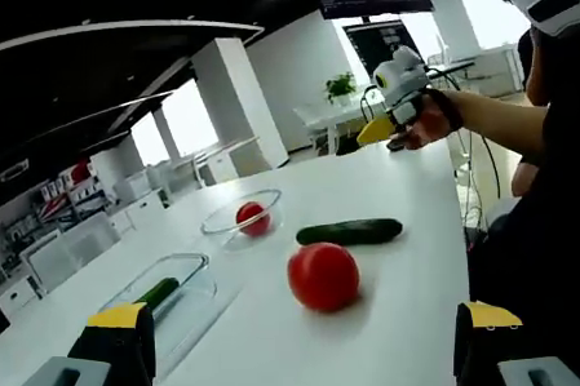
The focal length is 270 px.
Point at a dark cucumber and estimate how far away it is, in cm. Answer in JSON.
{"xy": [379, 229], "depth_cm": 33.5}
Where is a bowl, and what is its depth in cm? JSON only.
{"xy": [258, 225], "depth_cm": 46.1}
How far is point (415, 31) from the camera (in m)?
3.813
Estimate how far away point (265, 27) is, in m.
4.750
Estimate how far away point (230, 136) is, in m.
4.461
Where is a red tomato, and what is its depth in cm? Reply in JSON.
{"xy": [324, 279], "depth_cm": 24.1}
